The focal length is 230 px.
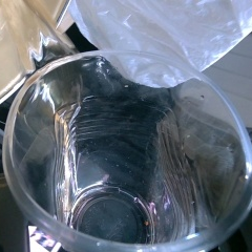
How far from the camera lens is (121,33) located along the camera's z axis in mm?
245

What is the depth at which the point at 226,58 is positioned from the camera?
1.276 ft

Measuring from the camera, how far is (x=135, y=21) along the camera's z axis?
23.2 cm

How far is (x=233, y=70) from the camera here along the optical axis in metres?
0.377

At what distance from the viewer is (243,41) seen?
38.9 cm

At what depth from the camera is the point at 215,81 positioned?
380 mm

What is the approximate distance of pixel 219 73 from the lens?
38.3 centimetres

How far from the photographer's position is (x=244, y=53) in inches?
15.02

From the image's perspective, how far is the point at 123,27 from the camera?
0.241 metres
